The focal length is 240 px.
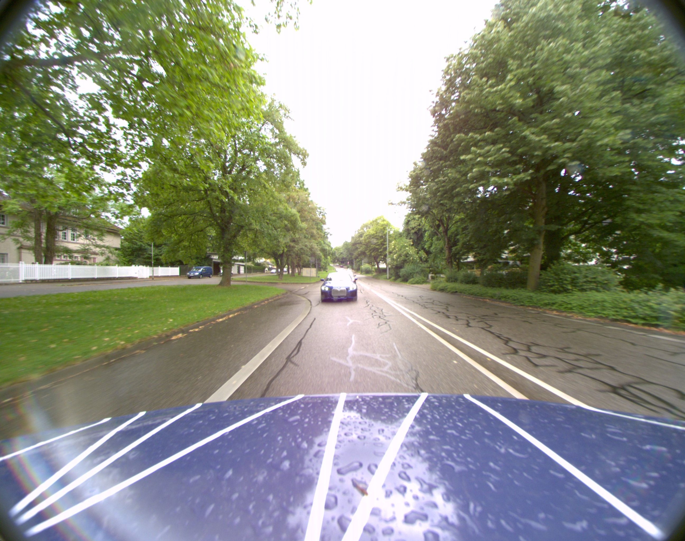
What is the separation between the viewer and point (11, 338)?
5.09 metres

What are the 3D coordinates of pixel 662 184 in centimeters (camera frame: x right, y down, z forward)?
(1515, -420, 1142)

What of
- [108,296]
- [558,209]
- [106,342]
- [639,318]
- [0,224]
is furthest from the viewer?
[0,224]

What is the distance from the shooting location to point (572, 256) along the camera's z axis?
19.3 meters

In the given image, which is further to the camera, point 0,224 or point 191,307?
point 0,224

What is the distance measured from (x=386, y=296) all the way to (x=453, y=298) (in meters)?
3.96

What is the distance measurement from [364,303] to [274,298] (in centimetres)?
606

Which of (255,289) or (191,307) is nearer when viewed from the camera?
(191,307)

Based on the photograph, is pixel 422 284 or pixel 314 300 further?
pixel 422 284

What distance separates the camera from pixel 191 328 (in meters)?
7.00

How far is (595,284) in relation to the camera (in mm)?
9117

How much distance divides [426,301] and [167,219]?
1518cm

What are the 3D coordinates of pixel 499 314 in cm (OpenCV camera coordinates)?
(591, 156, 911)

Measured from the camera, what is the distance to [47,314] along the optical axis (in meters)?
7.20

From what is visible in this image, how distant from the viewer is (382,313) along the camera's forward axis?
898 centimetres

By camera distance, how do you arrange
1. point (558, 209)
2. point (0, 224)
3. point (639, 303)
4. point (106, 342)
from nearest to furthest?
point (106, 342) → point (639, 303) → point (558, 209) → point (0, 224)

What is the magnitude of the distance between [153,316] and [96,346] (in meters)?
3.16

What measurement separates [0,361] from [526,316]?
48.6 ft

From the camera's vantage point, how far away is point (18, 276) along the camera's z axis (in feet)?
59.4

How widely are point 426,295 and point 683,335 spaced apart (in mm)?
9942

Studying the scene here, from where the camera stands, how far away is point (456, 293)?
15.7 metres

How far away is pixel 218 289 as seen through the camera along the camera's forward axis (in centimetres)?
1551

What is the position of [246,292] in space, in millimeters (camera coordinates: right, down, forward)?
(-6507, 1258, 16142)
